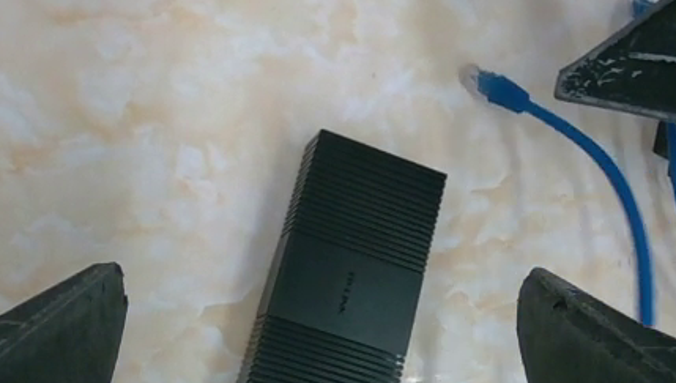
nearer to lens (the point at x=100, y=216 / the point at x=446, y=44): point at x=100, y=216
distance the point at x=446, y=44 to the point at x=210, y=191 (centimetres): 15.6
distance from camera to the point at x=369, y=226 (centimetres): 30.7
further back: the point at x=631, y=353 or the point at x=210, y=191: point at x=210, y=191
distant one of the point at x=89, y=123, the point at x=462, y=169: point at x=462, y=169
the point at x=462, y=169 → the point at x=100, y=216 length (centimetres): 18.3
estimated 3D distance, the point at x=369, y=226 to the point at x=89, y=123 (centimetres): 13.8
